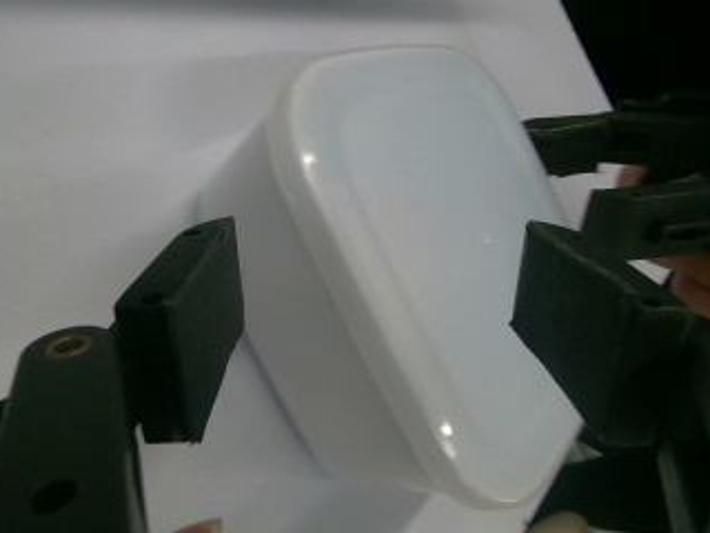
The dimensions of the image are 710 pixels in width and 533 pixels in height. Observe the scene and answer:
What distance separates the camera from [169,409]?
0.075 meters

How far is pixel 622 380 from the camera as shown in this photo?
0.074 m

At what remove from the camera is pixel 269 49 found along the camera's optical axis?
197 millimetres

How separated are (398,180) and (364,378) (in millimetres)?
51

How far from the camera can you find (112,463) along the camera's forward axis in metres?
0.050

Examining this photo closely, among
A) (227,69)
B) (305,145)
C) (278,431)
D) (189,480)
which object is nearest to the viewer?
(305,145)

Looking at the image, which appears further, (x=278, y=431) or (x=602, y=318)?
(x=278, y=431)

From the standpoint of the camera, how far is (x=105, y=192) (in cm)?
13.6

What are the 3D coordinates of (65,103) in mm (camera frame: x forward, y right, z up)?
(136, -84, 47)

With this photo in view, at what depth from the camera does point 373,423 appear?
0.415 feet

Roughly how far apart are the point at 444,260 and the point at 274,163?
5.2 cm

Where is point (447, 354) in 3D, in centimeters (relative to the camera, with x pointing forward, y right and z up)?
(11.9, 2.3, -2.2)

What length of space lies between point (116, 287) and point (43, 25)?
0.266ft

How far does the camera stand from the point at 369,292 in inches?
4.32

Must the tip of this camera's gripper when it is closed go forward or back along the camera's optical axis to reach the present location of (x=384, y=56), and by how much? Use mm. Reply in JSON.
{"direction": "forward", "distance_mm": 25}

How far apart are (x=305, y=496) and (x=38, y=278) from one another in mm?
99

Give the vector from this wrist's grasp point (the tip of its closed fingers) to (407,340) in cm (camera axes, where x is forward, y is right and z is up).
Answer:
(-0.1, 0.3, -1.1)

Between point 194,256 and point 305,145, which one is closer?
point 194,256

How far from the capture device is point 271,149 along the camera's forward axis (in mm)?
108

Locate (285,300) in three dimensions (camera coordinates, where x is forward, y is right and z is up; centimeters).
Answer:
(12.9, -1.9, -0.9)

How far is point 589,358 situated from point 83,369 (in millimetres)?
78

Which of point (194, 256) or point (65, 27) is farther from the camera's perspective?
point (65, 27)

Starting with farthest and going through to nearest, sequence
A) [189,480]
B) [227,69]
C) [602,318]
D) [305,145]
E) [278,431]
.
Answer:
[227,69] > [278,431] > [189,480] > [305,145] > [602,318]

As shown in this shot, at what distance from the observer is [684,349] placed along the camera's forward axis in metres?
0.072

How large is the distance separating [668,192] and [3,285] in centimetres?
19.0

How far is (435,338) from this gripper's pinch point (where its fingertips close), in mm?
16

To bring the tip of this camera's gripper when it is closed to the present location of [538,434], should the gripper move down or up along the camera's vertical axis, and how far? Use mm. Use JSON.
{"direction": "down", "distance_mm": 39}
